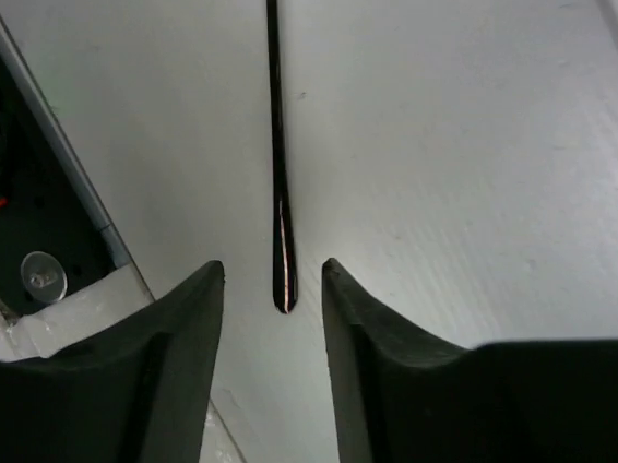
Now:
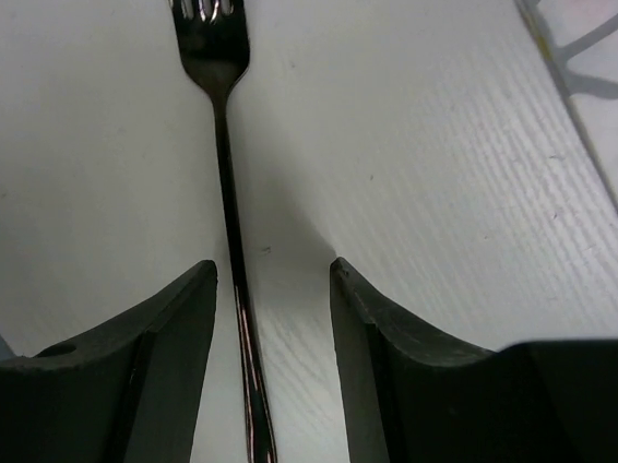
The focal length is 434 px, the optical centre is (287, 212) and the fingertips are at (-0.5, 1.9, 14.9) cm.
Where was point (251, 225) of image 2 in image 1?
[289, 78]
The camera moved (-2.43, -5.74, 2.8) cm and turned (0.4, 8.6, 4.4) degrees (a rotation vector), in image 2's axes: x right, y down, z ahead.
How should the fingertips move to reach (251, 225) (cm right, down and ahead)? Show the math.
In image 1: (289, 78)
Lens distortion: small
Without the rotation = (289, 78) rotated by (-0.4, -8.6, -4.4) degrees = (213, 82)
Shift in y = 82 - 225 = -143 px
Pixels from centre = 82 - 212 = -130 px
Depth = (focal length * move down - pixels from centre * move ahead) / shift = (434 * (-5.74) - (-130) * 2.8) / (-143) = (-2491.16 - (-364)) / (-143) = -2127.16 / (-143) = 14.9 cm
Right of the camera = (x - centre x) * depth / focal length = (251 - 287) * 14.9 / 434 = -1.2 cm
Down from the camera = (y - centre y) * depth / focal length = (225 - 212) * 14.9 / 434 = 0.4 cm
Offset = (right, down, depth) - fingertips = (-1.2, 0.4, 14.9) - (-0.5, 1.9, 14.9) = (-0.7, -1.5, 0.0) cm
Is that point where the fingertips would close? maybe
